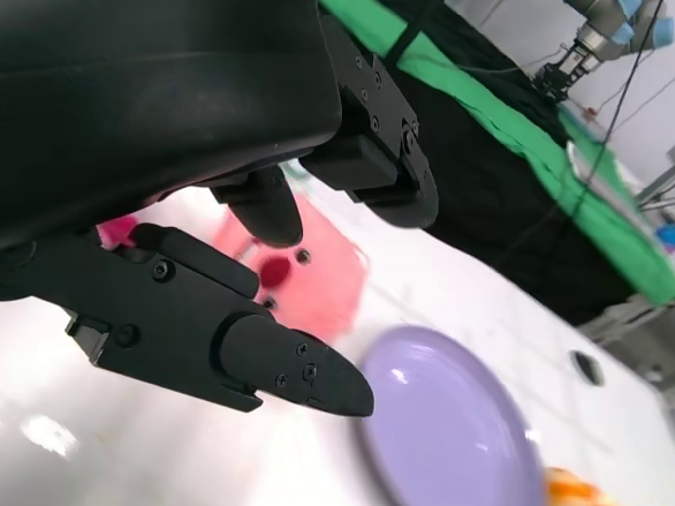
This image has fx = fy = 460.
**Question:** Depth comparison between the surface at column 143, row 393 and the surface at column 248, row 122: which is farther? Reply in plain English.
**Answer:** The surface at column 143, row 393 sits farther back.

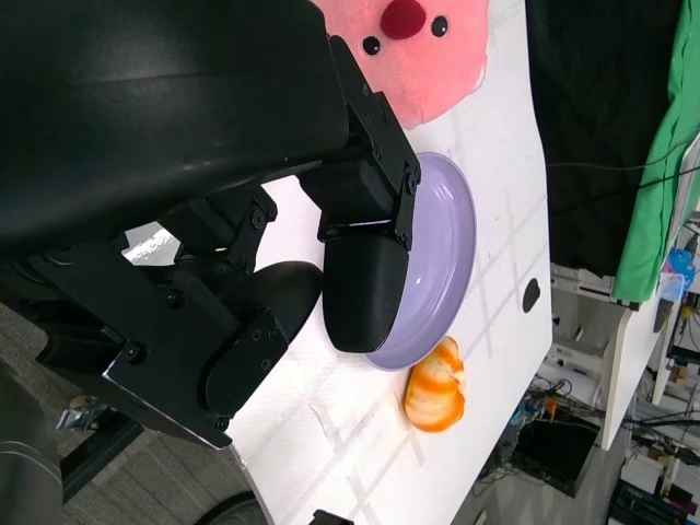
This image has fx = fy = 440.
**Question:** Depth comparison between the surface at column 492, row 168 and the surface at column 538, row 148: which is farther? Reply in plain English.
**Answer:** The surface at column 538, row 148 sits farther back.

